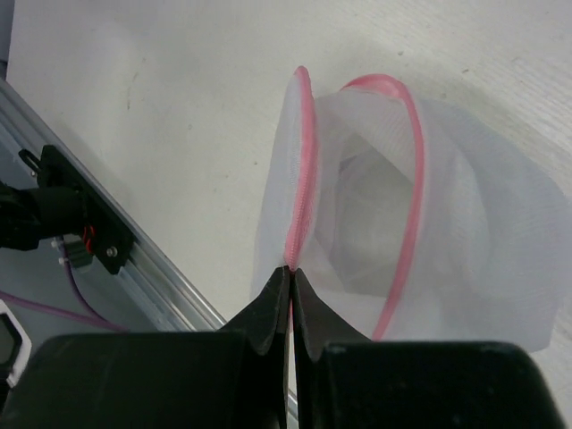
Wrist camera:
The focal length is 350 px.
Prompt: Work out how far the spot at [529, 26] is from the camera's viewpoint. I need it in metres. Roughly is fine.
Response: 0.20 m

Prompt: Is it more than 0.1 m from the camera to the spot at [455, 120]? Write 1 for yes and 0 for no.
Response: 1

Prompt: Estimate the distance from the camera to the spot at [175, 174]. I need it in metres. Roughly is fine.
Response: 0.37 m

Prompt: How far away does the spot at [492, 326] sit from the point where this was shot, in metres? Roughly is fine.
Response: 0.23 m

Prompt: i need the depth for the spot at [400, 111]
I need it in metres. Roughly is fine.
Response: 0.24 m

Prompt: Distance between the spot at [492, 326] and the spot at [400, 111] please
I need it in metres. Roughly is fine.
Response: 0.16 m

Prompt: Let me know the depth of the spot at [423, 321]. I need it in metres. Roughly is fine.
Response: 0.25 m

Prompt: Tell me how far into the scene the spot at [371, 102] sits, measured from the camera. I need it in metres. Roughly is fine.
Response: 0.25 m

